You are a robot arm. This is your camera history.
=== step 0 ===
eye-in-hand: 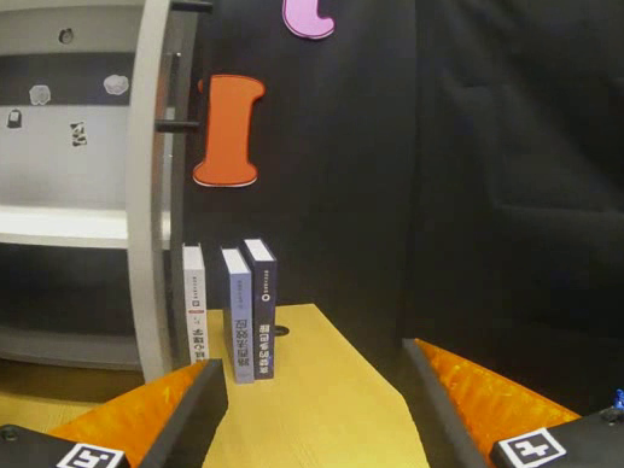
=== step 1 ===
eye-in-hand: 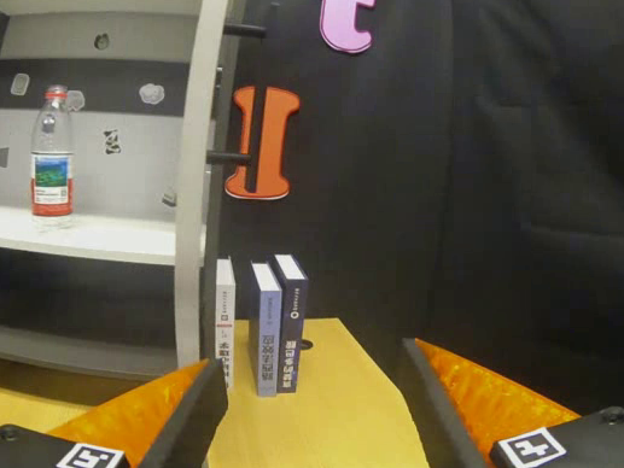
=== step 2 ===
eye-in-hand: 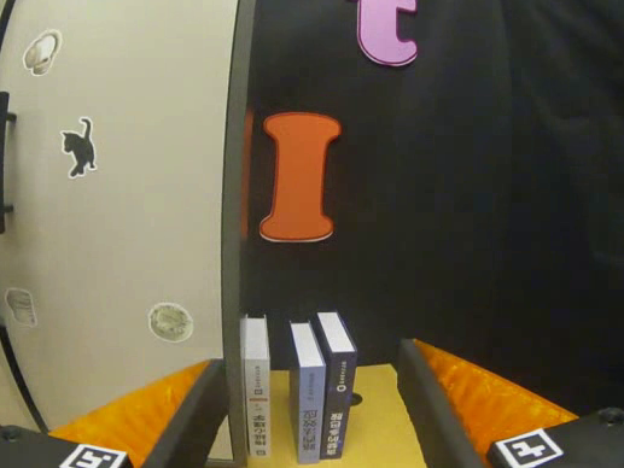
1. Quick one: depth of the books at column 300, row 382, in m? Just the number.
0.476
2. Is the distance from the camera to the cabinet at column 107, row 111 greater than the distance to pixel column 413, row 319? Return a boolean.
false
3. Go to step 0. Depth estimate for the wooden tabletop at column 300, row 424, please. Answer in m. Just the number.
0.515
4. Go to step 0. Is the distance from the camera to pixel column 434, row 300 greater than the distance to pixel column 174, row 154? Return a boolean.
true
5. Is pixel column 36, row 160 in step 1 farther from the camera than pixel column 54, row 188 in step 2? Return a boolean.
true
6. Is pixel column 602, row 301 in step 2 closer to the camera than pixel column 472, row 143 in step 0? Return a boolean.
true
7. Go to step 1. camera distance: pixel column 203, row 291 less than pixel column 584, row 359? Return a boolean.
true
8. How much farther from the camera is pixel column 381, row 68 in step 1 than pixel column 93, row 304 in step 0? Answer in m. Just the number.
0.324
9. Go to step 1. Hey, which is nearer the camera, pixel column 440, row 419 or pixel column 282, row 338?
pixel column 440, row 419
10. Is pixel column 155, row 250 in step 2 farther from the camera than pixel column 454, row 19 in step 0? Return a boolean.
false
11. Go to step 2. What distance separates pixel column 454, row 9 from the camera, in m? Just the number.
0.770
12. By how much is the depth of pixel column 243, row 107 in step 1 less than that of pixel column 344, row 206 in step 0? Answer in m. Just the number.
0.205
